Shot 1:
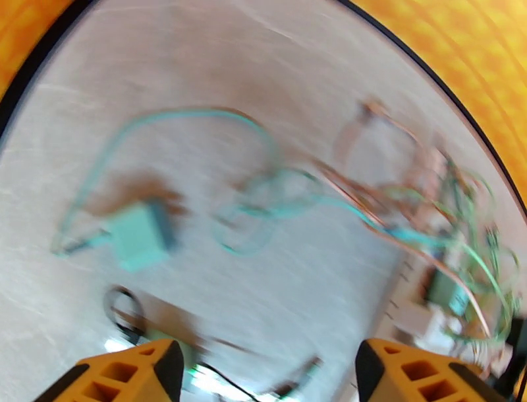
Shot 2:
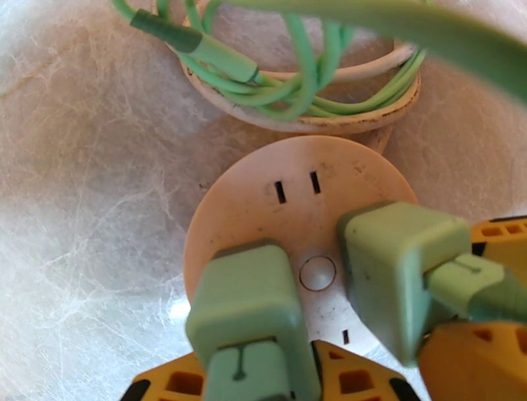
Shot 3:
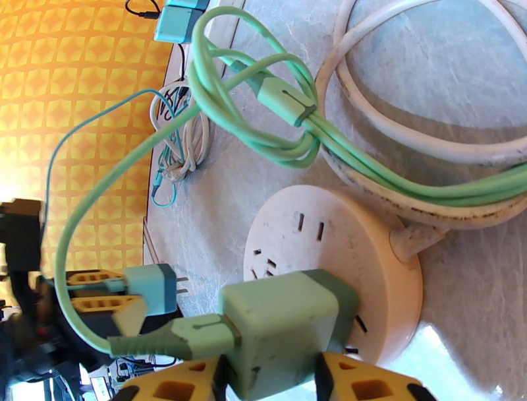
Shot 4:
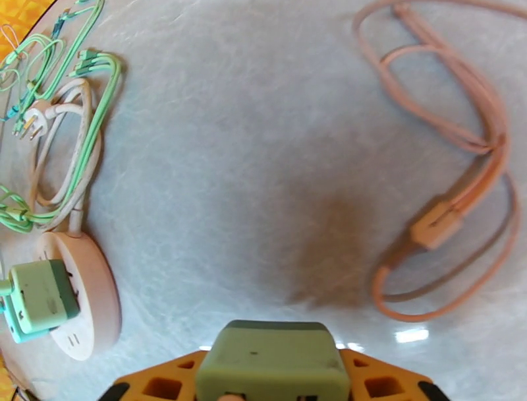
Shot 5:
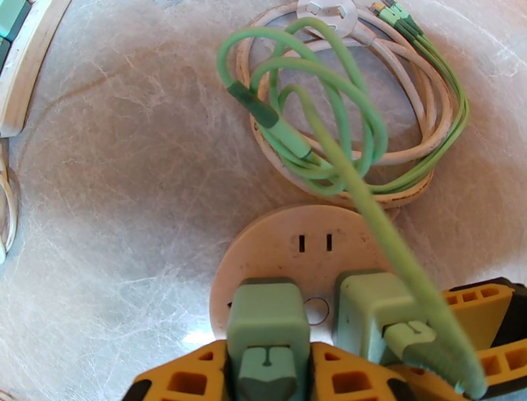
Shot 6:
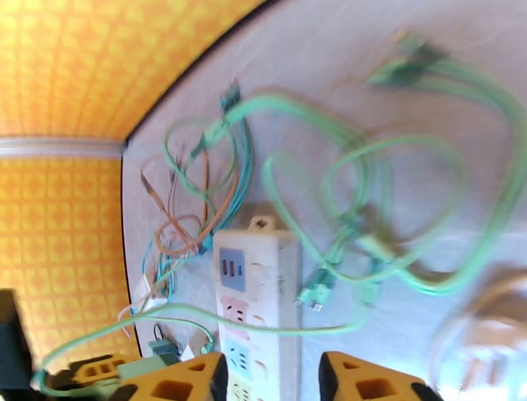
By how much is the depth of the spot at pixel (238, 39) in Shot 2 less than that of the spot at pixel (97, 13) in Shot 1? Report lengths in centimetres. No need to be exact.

7 cm

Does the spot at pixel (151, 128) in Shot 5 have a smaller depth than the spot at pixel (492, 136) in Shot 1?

Yep

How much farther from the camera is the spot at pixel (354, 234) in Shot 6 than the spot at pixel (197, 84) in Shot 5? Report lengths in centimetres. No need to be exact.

3 cm

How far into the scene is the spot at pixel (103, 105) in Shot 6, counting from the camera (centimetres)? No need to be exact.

Roughly 42 cm

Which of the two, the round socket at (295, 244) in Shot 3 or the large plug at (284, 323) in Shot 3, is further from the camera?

The round socket

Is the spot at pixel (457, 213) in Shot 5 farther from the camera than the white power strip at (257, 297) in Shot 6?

Nope

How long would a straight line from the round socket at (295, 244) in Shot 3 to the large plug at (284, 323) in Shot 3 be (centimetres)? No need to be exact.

Roughly 5 cm

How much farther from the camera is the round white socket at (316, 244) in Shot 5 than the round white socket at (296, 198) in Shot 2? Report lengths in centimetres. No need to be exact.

3 cm

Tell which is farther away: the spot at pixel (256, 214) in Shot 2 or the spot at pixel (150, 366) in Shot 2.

The spot at pixel (150, 366) in Shot 2

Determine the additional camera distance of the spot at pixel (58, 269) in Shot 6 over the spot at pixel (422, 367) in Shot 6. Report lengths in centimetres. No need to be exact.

Roughly 35 cm

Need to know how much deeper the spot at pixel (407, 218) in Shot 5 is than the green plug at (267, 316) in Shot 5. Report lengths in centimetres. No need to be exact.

Roughly 7 cm

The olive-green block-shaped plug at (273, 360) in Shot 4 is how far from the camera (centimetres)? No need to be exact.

Roughly 7 cm

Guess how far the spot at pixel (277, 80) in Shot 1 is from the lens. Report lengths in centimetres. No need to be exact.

Roughly 23 cm

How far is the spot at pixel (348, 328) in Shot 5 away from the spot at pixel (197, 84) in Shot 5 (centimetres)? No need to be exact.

Roughly 15 cm

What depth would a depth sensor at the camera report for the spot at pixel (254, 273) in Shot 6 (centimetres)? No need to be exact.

Roughly 21 cm

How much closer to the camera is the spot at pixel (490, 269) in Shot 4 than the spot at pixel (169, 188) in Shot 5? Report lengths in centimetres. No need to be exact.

4 cm

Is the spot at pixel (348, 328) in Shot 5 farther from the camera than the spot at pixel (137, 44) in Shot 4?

Nope

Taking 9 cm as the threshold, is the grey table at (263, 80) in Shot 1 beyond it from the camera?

Yep

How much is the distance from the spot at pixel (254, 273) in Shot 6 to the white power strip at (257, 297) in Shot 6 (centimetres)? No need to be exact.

Roughly 2 cm

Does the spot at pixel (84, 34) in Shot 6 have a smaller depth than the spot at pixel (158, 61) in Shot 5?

Nope

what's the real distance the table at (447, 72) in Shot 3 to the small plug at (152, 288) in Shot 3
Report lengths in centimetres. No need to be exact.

Roughly 25 cm

